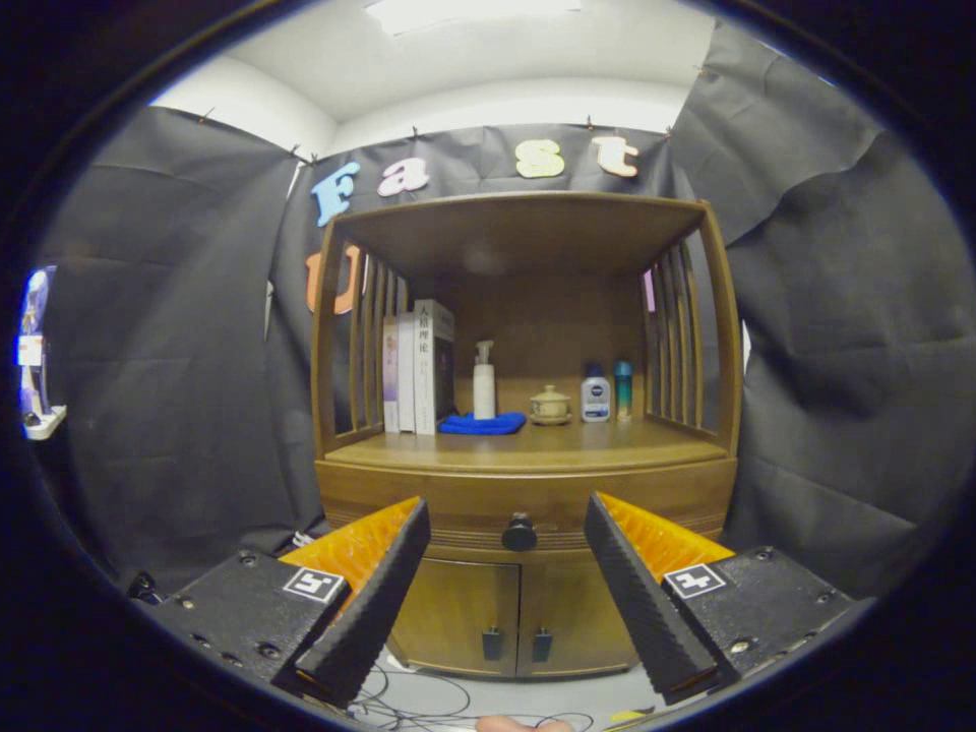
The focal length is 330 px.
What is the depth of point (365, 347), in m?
0.530
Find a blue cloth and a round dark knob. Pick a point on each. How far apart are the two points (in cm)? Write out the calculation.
Blue cloth: at (461, 425), depth ~ 57.3 cm
Round dark knob: at (520, 535), depth ~ 29.9 cm
Difference across the image ~ 12.8 cm
Depth difference = 57.3 - 29.9 = 27.4 cm
Distance = sqrt(difference across the image**2 + depth difference**2) = sqrt(12.8**2 + 27.4**2) = 30.2 cm
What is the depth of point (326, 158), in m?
1.175
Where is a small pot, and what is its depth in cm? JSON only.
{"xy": [551, 405], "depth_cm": 62.8}
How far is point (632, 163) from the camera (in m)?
1.100
